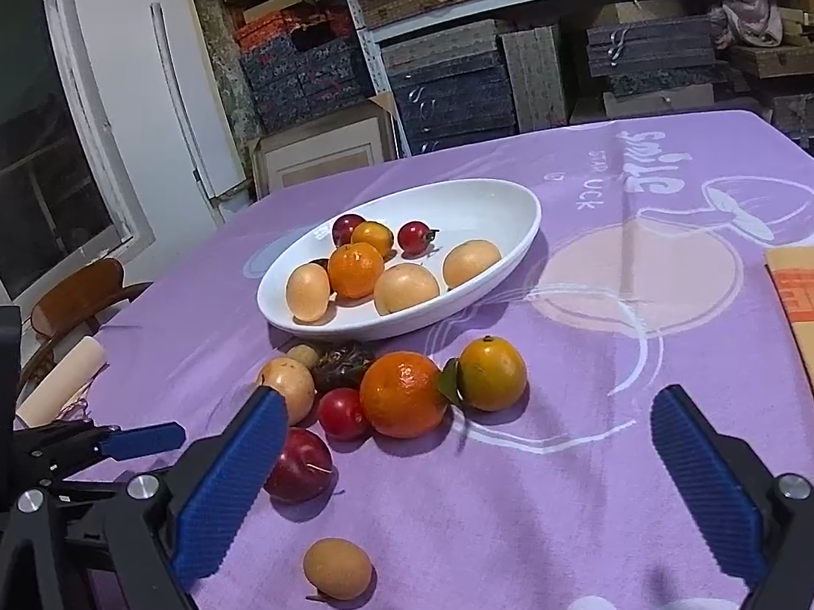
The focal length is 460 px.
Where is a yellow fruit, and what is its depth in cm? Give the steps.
Pixel: (494, 378)
Opposite edges: (492, 336), (492, 411)
Size in pixels = 411 − 336 = 75 px
Physical size ≈ 3.8 cm
Depth = focal length × physical size ÷ size in pixels = 460 × 3.8 ÷ 75 = 23.3 cm
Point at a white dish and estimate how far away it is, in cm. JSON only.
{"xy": [494, 209], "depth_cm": 43.7}
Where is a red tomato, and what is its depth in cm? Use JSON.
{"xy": [340, 412], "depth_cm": 23.3}
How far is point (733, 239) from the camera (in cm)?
31.7
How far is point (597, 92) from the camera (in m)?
1.387
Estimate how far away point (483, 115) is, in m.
1.449
